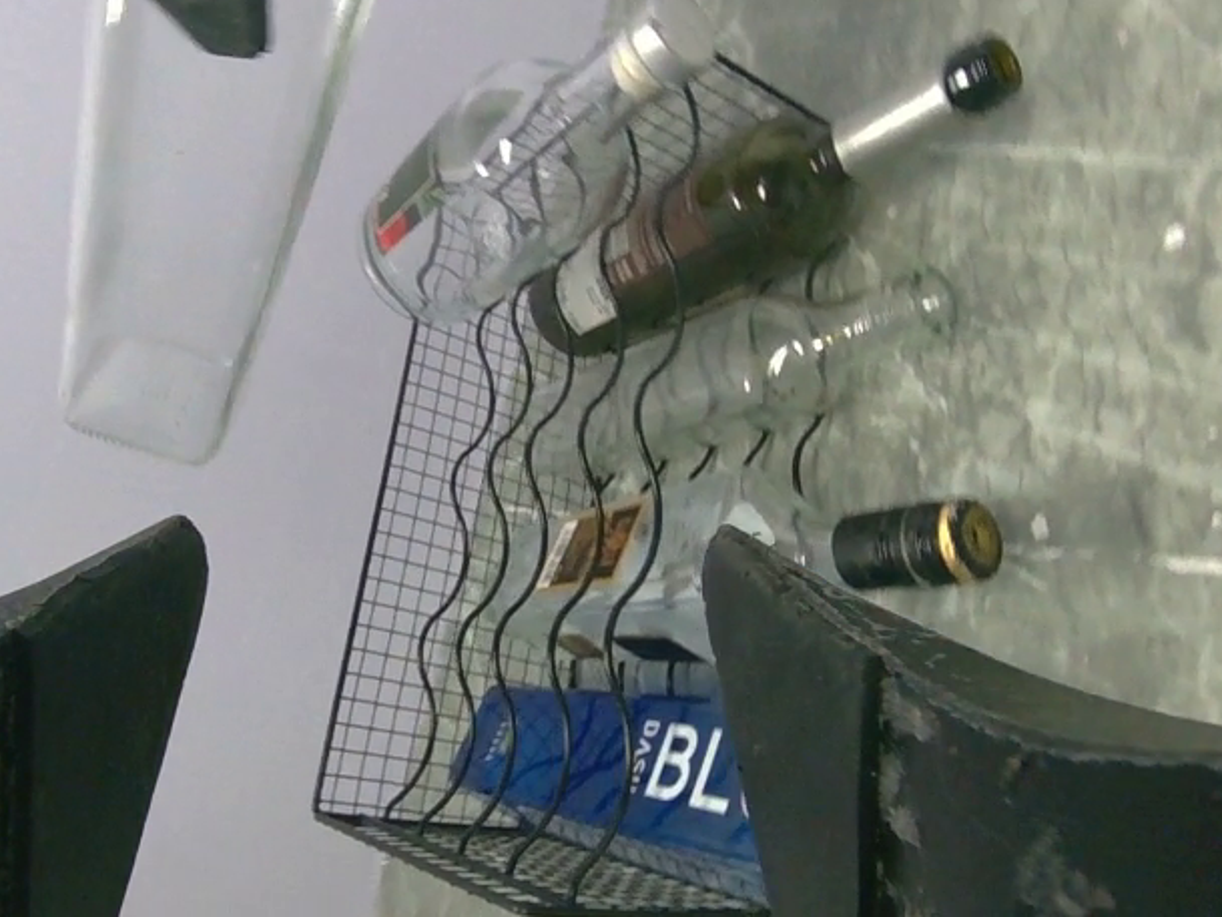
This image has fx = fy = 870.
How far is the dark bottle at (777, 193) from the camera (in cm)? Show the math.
Actual span ≈ 7.0 cm
Edges: (737, 136), (820, 254)
Span in pixels = √((820 - 737)² + (254 - 136)²) = 144 px
Depth = focal length · actual span / span in pixels = 870 · 7.0 / 144 = 42.3 cm
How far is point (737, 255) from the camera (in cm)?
42.9
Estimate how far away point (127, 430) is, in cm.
27.7
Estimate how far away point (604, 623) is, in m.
0.398
